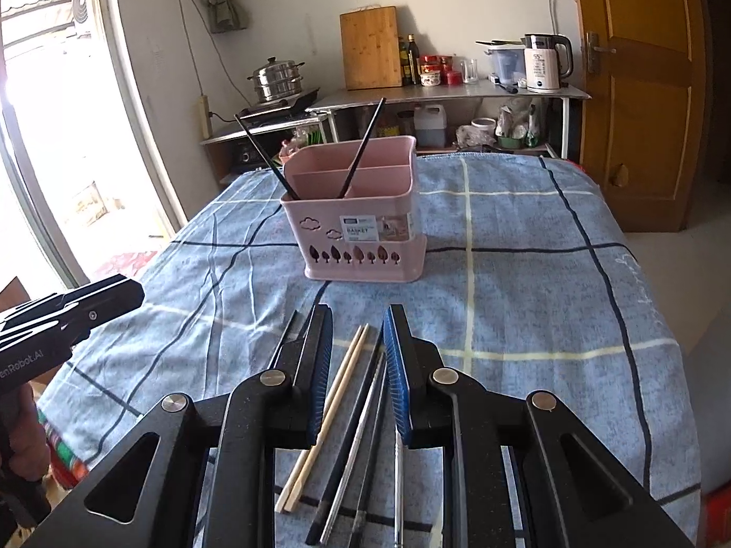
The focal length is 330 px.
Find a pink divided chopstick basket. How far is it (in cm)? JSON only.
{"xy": [364, 235], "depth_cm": 35.1}
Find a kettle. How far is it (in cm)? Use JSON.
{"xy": [543, 64], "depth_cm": 96.1}
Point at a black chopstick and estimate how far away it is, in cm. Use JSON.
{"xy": [347, 181], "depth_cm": 33.3}
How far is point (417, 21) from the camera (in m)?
1.384
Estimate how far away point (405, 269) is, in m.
0.363
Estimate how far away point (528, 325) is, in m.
0.271
